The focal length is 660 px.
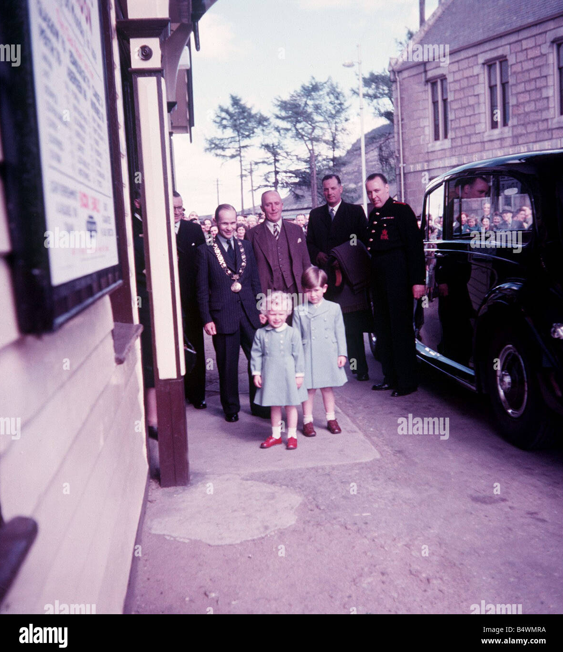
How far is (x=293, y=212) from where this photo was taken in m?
53.9

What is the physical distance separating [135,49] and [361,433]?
315 centimetres

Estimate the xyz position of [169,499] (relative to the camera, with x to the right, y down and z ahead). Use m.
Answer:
(-0.68, 1.05, 4.03)

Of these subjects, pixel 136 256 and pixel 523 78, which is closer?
pixel 136 256

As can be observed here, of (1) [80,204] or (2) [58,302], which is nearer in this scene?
(2) [58,302]

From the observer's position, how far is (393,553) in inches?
126

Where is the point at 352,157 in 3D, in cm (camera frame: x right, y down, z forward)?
(565, -1343, 5281)

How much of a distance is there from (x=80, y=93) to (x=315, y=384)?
3276 mm

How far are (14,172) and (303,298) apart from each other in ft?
14.7

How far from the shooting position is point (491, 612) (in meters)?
2.72

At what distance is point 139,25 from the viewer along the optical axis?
395 centimetres

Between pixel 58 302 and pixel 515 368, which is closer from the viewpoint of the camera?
pixel 58 302

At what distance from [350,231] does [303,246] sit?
1.22 meters

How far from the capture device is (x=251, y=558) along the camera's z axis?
127 inches

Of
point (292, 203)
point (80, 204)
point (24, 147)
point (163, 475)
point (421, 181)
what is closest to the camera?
point (24, 147)

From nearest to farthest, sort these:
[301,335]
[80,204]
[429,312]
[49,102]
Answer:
[49,102]
[80,204]
[301,335]
[429,312]

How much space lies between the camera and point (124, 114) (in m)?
4.99

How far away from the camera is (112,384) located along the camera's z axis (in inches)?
109

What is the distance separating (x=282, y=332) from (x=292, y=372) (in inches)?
11.8

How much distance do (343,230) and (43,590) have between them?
19.5ft

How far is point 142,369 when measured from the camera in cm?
441

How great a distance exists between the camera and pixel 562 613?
2680mm

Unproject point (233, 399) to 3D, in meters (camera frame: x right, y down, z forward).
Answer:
(-0.42, 0.63, 5.70)
